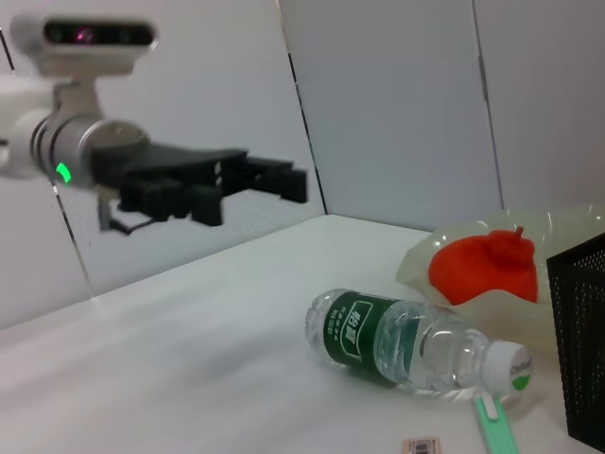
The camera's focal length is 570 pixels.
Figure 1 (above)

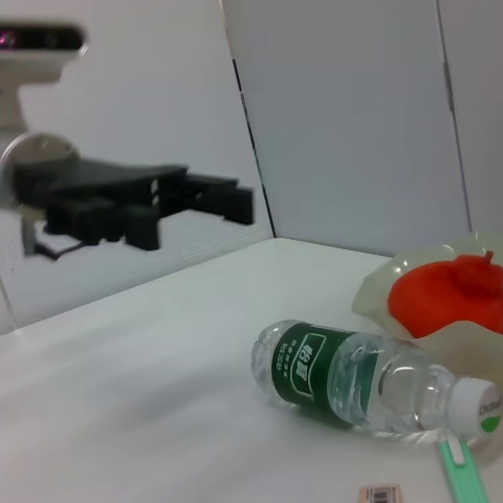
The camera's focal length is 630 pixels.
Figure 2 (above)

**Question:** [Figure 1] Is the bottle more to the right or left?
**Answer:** Right

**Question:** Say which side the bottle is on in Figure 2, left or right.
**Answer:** Right

